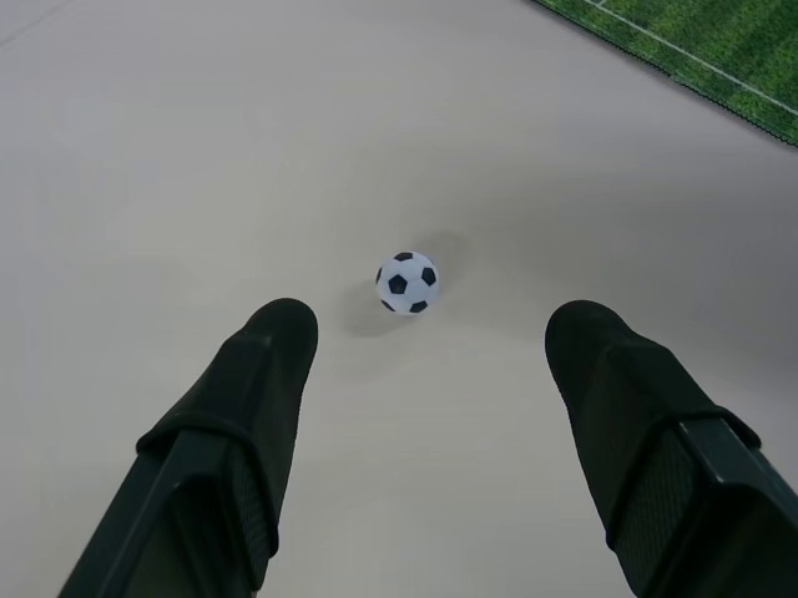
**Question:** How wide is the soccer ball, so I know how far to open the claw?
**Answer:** about 23 mm

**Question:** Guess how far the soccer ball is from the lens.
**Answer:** about 184 mm

